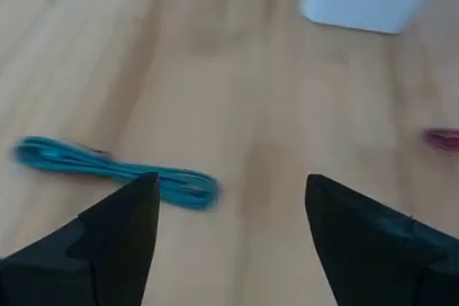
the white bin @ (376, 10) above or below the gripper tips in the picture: above
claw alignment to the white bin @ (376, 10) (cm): right: 18 and up: 4
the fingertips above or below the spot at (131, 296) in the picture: above
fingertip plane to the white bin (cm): 33
